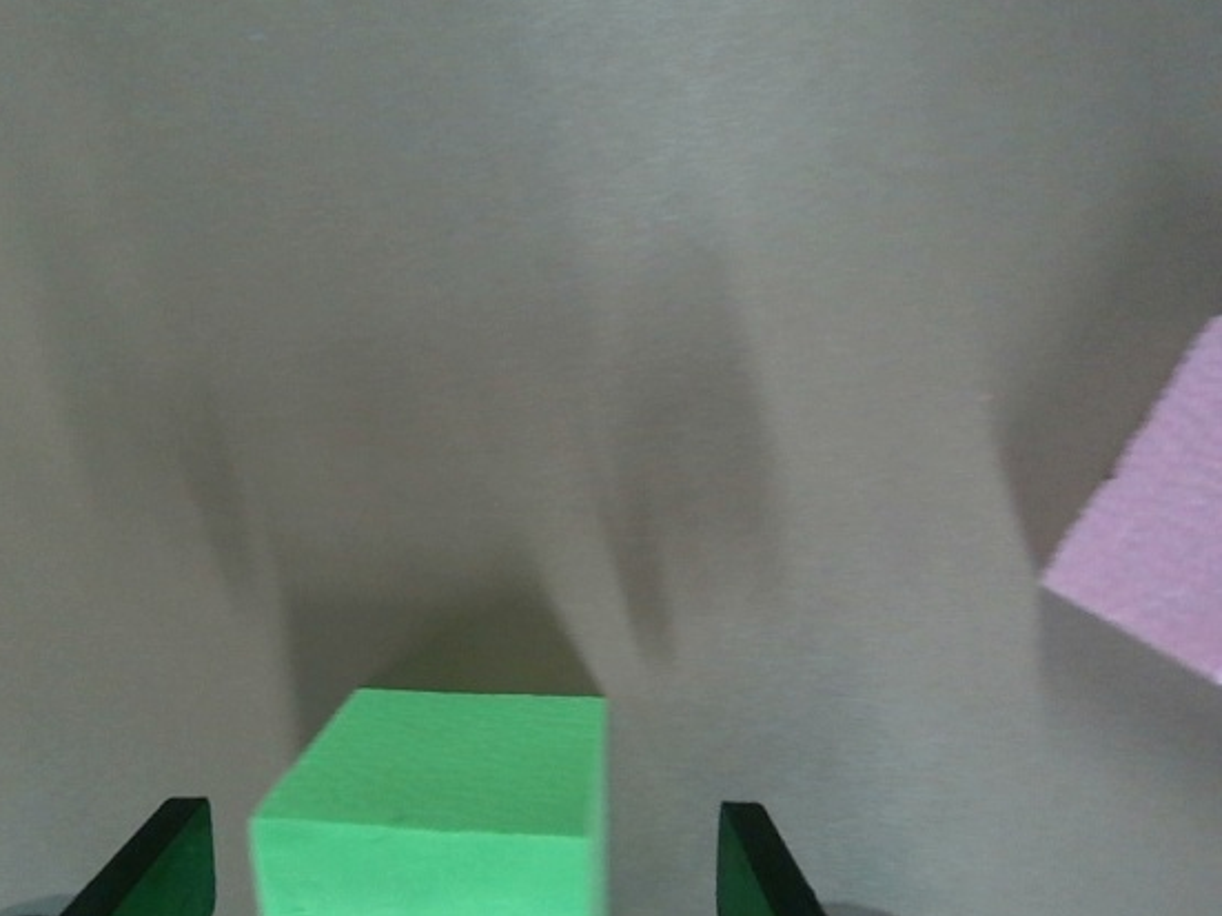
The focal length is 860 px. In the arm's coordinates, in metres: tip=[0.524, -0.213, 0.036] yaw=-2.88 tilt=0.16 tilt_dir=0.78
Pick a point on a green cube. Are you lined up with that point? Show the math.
Green cube: pixel (433, 894)
Going straight down, the gripper lands at: (465, 851)
Offset right in the picture ~ -0.003 m
Offset up in the picture ~ 0.002 m
Picture right, in the arm's axes = (cos(yaw), sin(yaw)) = (cos(-2.88), sin(-2.88)) = (-0.966, -0.259)
Picture up, in the arm's axes = (-sin(yaw), cos(yaw)) = (0.259, -0.966)
Move = offset right * picture right + offset up * picture up = -0.003 * (-0.966, -0.259) + 0.002 * (0.259, -0.966) = (0.003, -0.001) m
New position = tip + move = (0.524, -0.213) + (0.003, -0.001) = (0.527, -0.214) m
Distance to move = sqrt(0.003**2 + (-0.001)**2) = 0.003 m
Lined up (within 0.02 m)? 0.003 < 0.02, so yes
